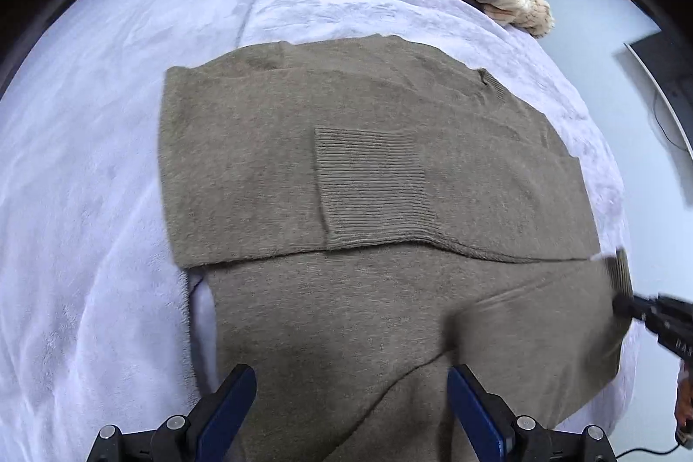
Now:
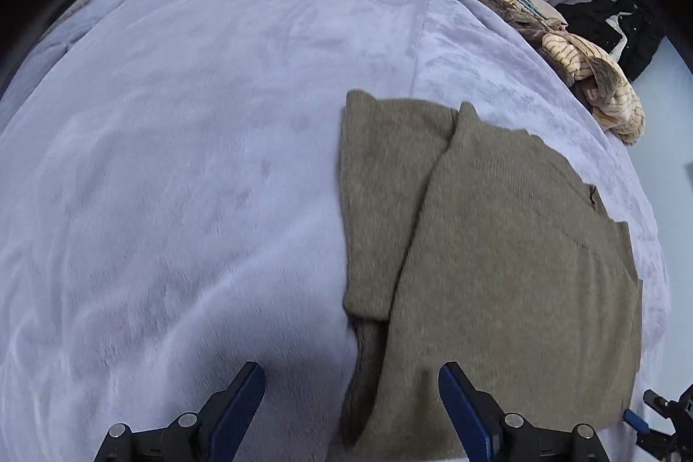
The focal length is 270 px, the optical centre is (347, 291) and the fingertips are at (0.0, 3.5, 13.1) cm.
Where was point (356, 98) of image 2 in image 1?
[168, 75]
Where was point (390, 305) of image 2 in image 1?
[219, 246]
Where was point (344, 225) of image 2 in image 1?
[161, 191]
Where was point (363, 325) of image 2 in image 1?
[207, 273]
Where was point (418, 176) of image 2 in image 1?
[234, 117]
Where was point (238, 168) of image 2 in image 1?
[91, 184]
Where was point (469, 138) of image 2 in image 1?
[295, 60]
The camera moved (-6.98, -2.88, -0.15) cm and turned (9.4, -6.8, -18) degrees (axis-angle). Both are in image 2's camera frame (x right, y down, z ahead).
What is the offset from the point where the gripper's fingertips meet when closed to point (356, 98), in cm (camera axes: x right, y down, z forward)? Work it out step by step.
Same point in image 1: (168, 75)
Lens distortion: too large to triangulate
Depth ≈ 17.0 cm
Right of the camera ≈ 0.7 cm
Down from the camera ≈ -15.1 cm
From the fingertips = (right, down, depth) − fingertips = (0.7, -15.1, 17.0) − (0.0, 3.5, 13.1) = (0.7, -18.6, 3.9) cm
Between the fingers? no
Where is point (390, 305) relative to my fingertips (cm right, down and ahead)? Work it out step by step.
Same point in image 1: (219, 246)
Lens distortion: small
Corrected for the turn = (219, 246) rotated by (-9.4, 6.8, 18) degrees = (270, 261)
Shift in x = 270 − 390 = -120 px
Pixels from centre = 270 − 347 = -77 px
Depth = (focal length × move right − pixels from centre × move ahead) ÷ shift = (270 × (-6.98) − (-77) × (-0.15)) ÷ (-120) = (-1884.6 − 11.55) ÷ (-120) = -1896.15 ÷ (-120) = 15.8 cm
Right of the camera = (x − centre x) × depth ÷ focal length = (390 − 347) × 15.8 ÷ 270 = 2.5 cm
Down from the camera = (y − centre y) × depth ÷ focal length = (305 − 291) × 15.8 ÷ 270 = 0.8 cm
From the fingertips = (right, down, depth) − fingertips = (2.5, 0.8, 15.8) − (0.0, 3.5, 13.1) = (2.5, -2.7, 2.7) cm
Between the fingers? no
